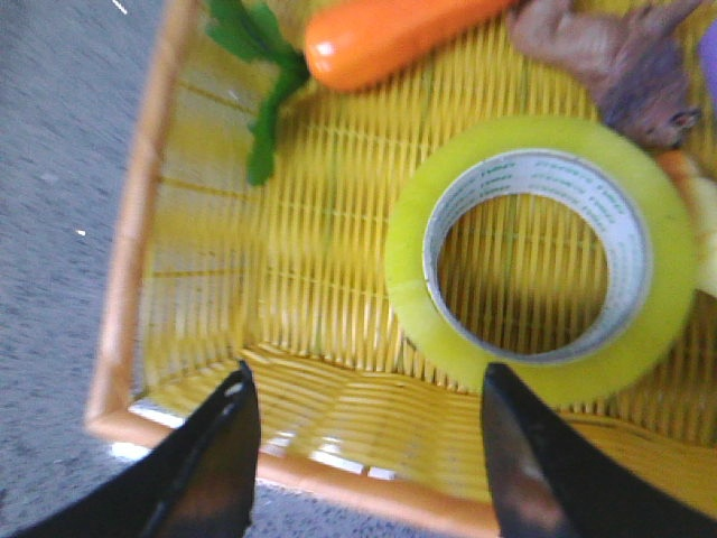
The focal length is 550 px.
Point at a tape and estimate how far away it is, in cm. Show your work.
Position in the image: (571, 161)
Endpoints: (389, 230), (693, 284)
Size in pixels = sqrt((693 - 389)^2 + (284 - 230)^2) = 309 px
True size ≈ 11.1 cm
Distance from the camera = focal length * true size / size in pixels = 550 * 11.1 / 309 = 19.8 cm
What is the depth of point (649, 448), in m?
0.215
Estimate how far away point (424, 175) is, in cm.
22.3
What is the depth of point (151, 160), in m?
0.240
